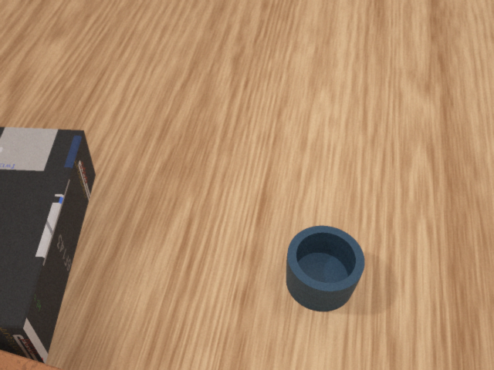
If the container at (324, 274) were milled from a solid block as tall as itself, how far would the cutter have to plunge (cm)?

Approx. 1.6 centimeters

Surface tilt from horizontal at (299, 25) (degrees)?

Approx. 0 degrees

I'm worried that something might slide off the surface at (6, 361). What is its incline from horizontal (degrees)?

Approx. 0 degrees

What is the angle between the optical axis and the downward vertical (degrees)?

Approx. 40 degrees

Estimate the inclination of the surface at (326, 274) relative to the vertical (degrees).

Approx. 90 degrees

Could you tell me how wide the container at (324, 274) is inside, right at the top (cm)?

Approx. 2.6 centimeters

